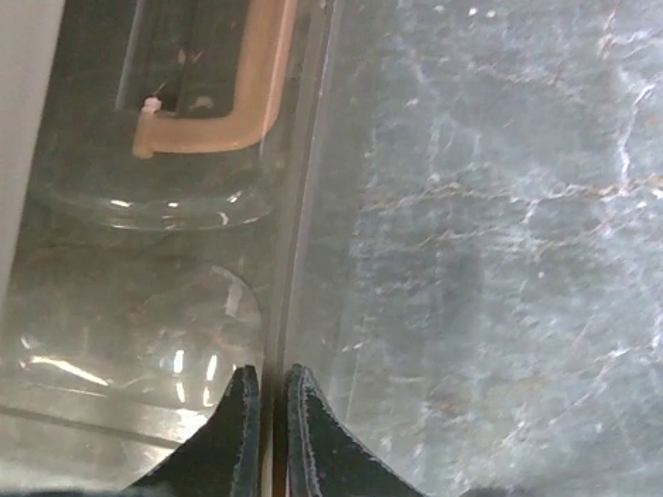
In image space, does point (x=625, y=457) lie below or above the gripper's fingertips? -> In the frame, point (x=625, y=457) is below the gripper's fingertips.
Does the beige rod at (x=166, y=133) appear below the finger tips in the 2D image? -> No.
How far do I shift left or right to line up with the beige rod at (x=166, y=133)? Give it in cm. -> Compared with the fingertips, the beige rod at (x=166, y=133) sits off to the side by 4.9 centimeters left.
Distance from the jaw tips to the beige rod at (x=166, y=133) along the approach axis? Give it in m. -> The fingertips would come level with the beige rod at (x=166, y=133) after a forward move of 0.146 meters.
